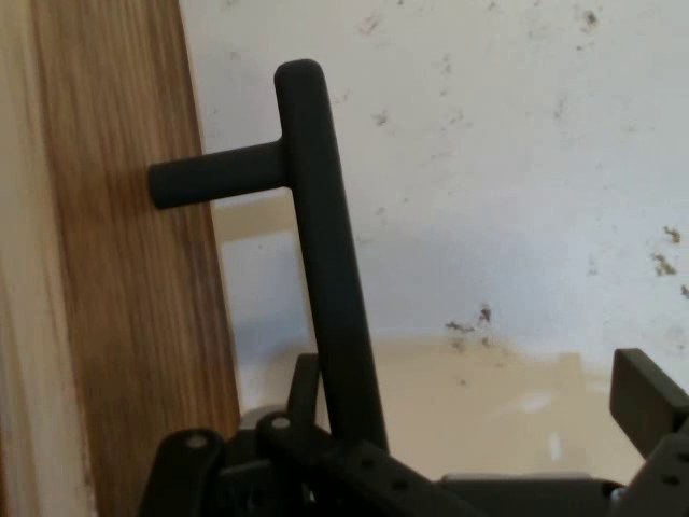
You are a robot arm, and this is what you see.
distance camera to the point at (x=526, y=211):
9 in.
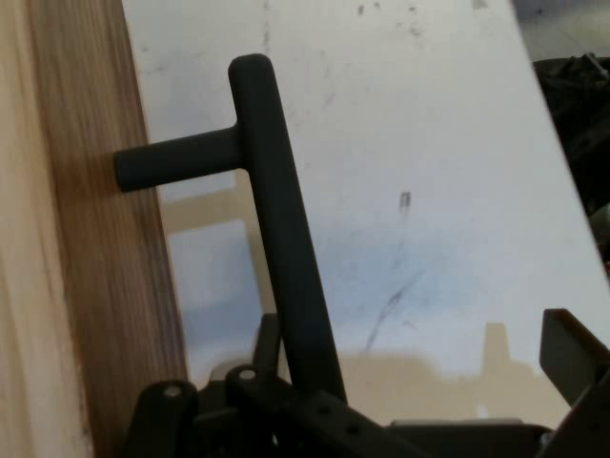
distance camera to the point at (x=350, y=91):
10 in.
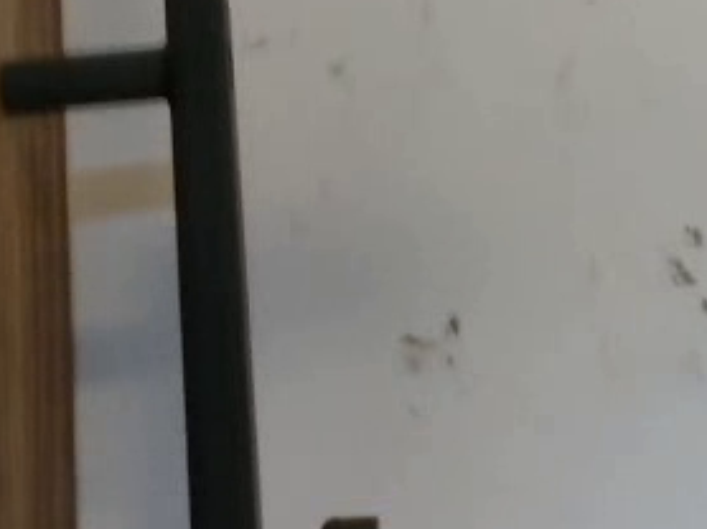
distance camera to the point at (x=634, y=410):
16 in.
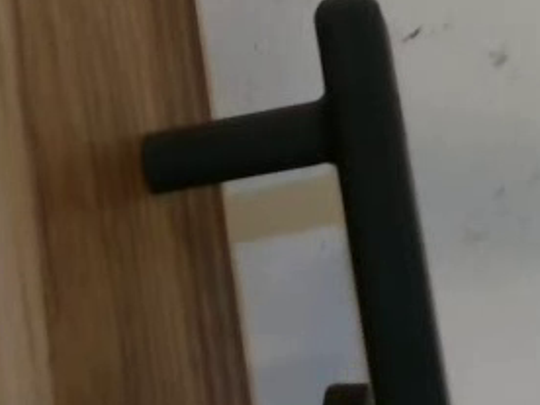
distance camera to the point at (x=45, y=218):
8 in.
